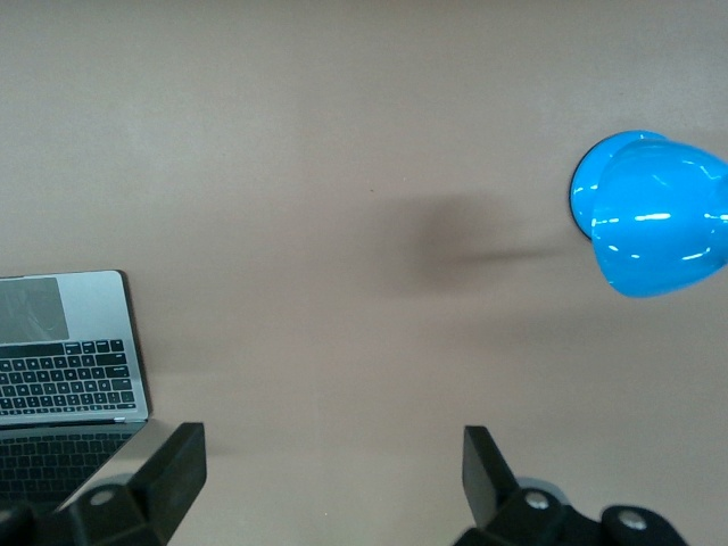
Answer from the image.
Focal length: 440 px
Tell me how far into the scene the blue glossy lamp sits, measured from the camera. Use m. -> 0.299
